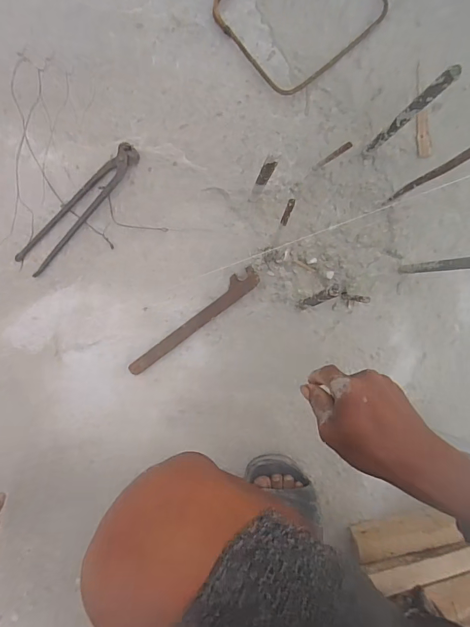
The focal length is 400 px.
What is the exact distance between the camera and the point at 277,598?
0.227 metres

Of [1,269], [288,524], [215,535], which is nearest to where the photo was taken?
[215,535]

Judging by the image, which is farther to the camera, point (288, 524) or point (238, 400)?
point (238, 400)

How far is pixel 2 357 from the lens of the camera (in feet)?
2.070

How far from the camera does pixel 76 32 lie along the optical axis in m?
0.575

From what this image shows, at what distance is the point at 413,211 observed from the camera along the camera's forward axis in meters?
0.614

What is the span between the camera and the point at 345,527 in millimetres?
654

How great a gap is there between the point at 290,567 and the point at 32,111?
0.628 meters

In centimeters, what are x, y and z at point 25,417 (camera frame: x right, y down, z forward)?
(-34.4, 17.1, 64.9)

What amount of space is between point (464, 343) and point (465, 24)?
490mm

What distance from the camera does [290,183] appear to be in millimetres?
613

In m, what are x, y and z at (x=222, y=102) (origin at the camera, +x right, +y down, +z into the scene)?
(-0.019, -0.321, 0.603)

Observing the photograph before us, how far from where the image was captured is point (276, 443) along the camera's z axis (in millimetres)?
659

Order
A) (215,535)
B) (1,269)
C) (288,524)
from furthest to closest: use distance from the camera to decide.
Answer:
(1,269)
(288,524)
(215,535)

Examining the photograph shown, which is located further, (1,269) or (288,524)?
(1,269)

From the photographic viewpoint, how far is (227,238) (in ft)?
2.017

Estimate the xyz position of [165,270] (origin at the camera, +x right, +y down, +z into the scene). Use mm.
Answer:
(-109, -68, 624)

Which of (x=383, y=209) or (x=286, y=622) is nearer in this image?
(x=286, y=622)

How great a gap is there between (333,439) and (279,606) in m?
0.147

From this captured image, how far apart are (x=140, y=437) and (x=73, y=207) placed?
1.249 ft

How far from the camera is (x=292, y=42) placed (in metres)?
0.600

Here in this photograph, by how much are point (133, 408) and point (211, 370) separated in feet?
0.458

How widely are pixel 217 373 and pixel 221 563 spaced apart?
0.438m
